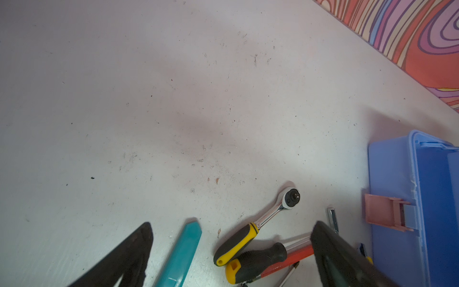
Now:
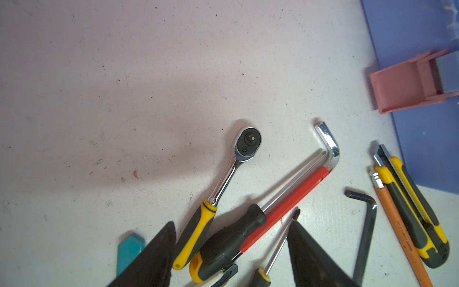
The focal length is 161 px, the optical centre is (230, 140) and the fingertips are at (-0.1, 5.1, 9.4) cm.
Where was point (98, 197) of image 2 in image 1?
[188, 183]
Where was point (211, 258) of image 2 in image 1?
[246, 267]
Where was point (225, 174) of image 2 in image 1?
[271, 211]
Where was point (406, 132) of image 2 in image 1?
[378, 242]
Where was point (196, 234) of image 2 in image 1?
[241, 243]
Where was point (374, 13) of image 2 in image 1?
[374, 161]
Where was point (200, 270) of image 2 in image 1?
[237, 272]
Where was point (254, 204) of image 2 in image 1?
[279, 243]
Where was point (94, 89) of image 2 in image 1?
[219, 117]
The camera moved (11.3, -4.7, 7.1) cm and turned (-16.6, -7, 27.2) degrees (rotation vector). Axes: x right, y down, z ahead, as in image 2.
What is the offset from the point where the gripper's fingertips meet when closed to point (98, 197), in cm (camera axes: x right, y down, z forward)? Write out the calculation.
Match in image 1: (188, 183)
Lens distortion: small
Without the rotation = (188, 183) rotated by (16.6, 7, -27.2) degrees = (221, 146)
Shift in x = 221 - 98 = 123 px
Pixels from centre = 221 - 230 = -9 px
Depth = (focal length * move right - pixels from centre * move ahead) / shift = (161 * 11.3 - (-9) * 7.1) / 123 = (1819.3 - (-63.9)) / 123 = 1883.2 / 123 = 15.3 cm
Right of the camera: about -12.7 cm
Down from the camera: about 5.1 cm
From the fingertips = (right, down, depth) - fingertips = (-12.7, 5.1, 15.3) - (-0.1, 5.1, 9.4) = (-12.6, 0.0, 5.9) cm
If I closed now, would that point be between the fingertips? no
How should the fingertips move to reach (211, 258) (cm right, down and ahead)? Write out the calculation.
Match in image 1: (246, 267)
Lens distortion: small
Without the rotation = (246, 267) rotated by (16.6, 7, -27.2) degrees = (302, 186)
Shift in x = 302 - 211 = 91 px
Pixels from centre = 302 - 230 = 72 px
Depth = (focal length * move right - pixels from centre * move ahead) / shift = (161 * 11.3 - 72 * 7.1) / 91 = (1819.3 - 511.2) / 91 = 1308.1 / 91 = 14.4 cm
Right of the camera: about -1.8 cm
Down from the camera: about 9.9 cm
From the fingertips = (right, down, depth) - fingertips = (-1.8, 9.9, 14.4) - (-0.1, 5.1, 9.4) = (-1.7, 4.8, 5.0) cm
If I closed now, would that point be between the fingertips? no
